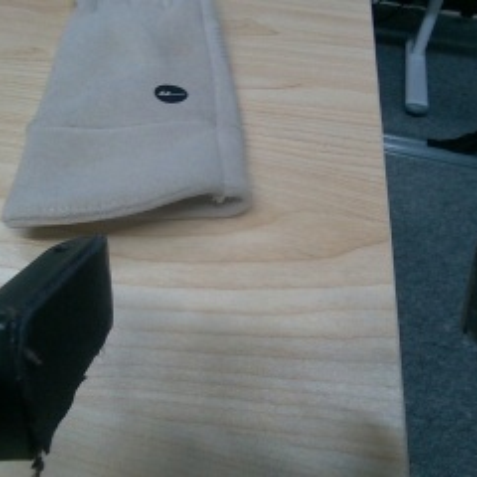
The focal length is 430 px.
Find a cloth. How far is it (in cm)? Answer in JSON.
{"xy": [134, 144], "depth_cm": 16.8}
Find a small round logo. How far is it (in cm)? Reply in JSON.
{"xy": [169, 94], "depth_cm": 19.2}
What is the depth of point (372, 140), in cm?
20.3
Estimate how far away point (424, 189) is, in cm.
111.6
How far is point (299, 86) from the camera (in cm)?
23.1
